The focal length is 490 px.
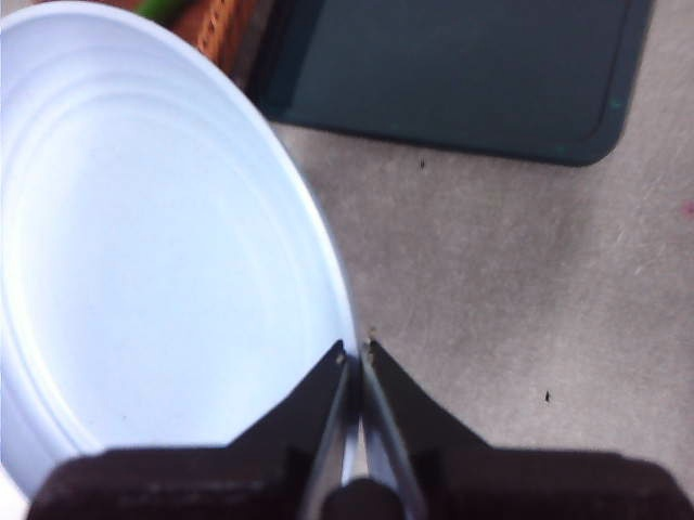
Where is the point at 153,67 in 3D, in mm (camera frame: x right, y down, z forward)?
(-61, -57, 148)

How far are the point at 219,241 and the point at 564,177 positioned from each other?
0.751 ft

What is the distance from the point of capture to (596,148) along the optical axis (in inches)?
11.74

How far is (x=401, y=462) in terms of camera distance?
0.080 meters

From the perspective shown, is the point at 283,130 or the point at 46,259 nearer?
the point at 46,259

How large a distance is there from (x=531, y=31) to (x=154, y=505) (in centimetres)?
35.5

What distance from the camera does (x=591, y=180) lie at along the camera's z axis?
0.982 ft

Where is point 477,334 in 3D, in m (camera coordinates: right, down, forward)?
(0.075, 0.047, 0.301)

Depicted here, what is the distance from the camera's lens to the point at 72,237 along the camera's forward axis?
0.613 ft

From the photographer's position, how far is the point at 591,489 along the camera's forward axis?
5.4cm

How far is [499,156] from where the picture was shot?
12.56 inches

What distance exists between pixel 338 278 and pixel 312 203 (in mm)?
21

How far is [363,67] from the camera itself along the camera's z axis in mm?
362

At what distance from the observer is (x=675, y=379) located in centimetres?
26.4

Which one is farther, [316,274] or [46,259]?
[46,259]

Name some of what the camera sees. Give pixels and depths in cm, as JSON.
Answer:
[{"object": "blue plate", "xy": [151, 249], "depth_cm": 17.6}]

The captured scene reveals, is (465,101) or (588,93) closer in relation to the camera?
(588,93)

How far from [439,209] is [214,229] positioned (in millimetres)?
193
